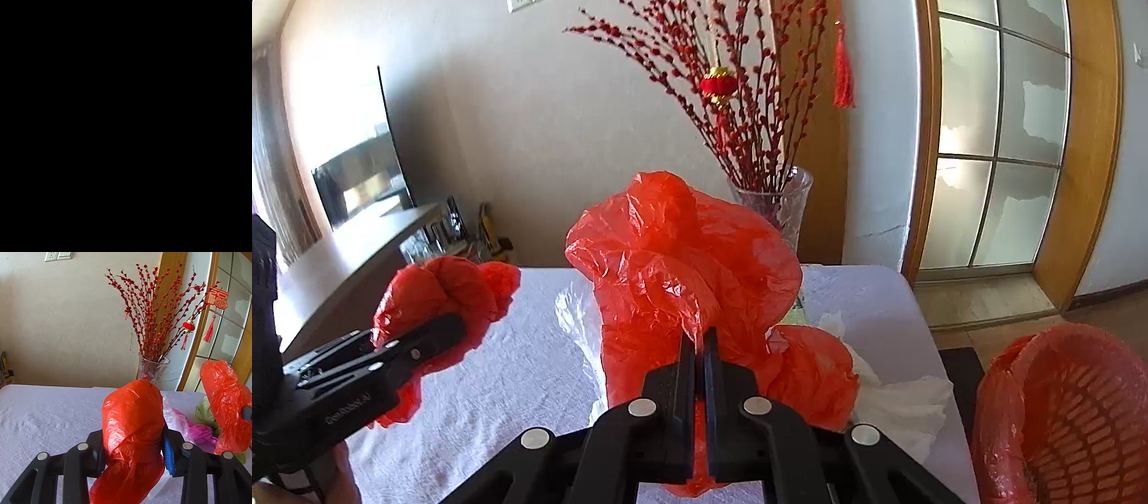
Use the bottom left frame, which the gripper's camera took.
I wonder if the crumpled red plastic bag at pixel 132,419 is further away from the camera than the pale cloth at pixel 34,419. No
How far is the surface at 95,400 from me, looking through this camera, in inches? Roughly 13.1 inches
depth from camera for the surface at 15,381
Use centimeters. Roughly 83.4 centimeters
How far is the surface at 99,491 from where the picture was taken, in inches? Roughly 2.5 inches
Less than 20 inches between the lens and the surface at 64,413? Yes
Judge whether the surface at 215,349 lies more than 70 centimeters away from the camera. Yes
